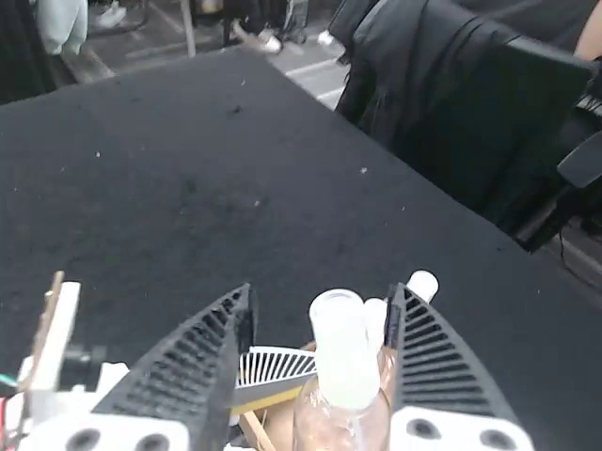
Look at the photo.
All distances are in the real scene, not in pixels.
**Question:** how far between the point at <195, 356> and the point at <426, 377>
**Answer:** 49 millimeters.

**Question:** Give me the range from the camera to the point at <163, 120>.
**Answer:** 543 millimeters.

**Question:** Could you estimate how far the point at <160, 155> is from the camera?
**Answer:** 503 millimeters.

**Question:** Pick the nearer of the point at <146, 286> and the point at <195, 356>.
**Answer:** The point at <195, 356>.

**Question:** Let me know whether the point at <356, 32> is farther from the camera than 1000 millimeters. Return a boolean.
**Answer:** False

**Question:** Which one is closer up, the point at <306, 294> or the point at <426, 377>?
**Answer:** The point at <426, 377>.

